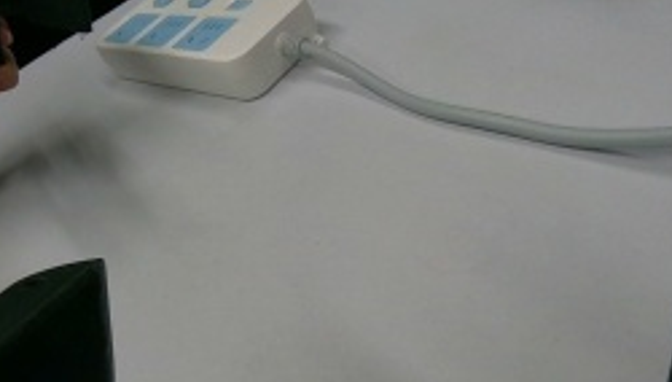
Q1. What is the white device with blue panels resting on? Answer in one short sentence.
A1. It is resting on a pale grey-white surface.

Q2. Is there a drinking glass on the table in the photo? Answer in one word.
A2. No

Q3. Is the strip @ [205, 36] less than 28 centimetres away from where the picture was taken? Reply YES or NO.
A3. NO

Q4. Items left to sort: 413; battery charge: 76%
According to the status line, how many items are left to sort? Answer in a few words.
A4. 413 items

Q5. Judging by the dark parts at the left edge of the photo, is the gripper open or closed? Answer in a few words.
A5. It is open.

